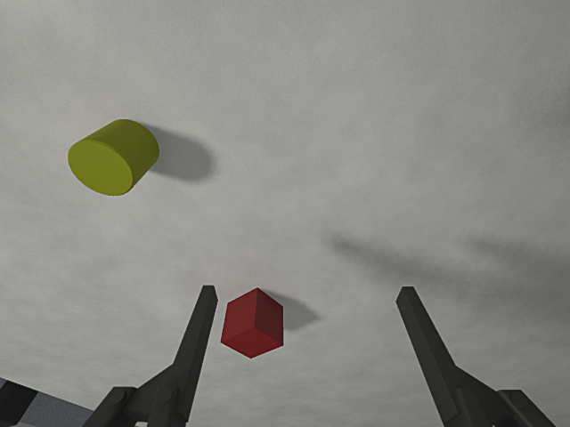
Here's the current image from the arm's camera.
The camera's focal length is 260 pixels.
(1) Estimate the true distance between pixel column 126, row 249 and the cylinder at column 114, row 157. Answer in millimetres. No need to be exact. Say it as you would aloud.
Solution: one hundred five millimetres
(2) Find the distance between the block at column 253, row 324 and the camera. Answer in millimetres. No need to be exact. Say it as you would aloud.
Solution: one hundred ninety-seven millimetres
(3) Tell me the distance from the viewpoint to the cylinder at column 114, row 157. Answer in millimetres. No need to be exact. Say it as you would aloud.
Solution: one hundred sixteen millimetres
